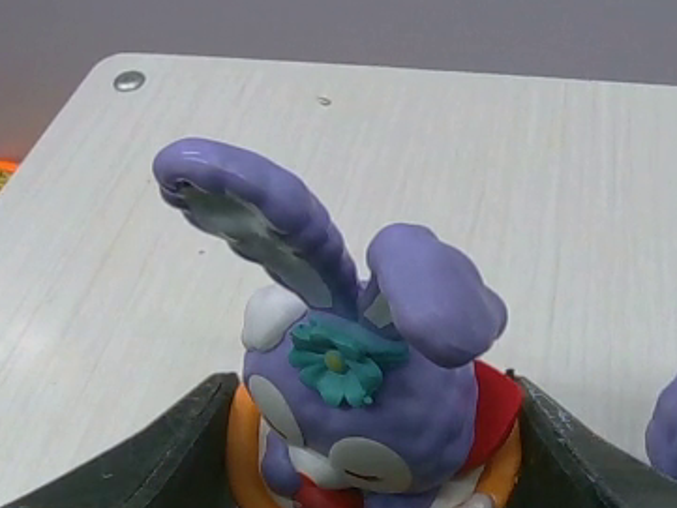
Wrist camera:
1. I need to know which is nearer the camera, the point at (270, 300) or the point at (574, 45).
point at (270, 300)
2. How far does the camera sit from the point at (666, 403)? [centimetres]
12.6
3. camera distance: the point at (160, 203) less than the point at (443, 0)? (Y/N)
Y
4. i need the depth for the point at (278, 270)
[centimetres]
9.0
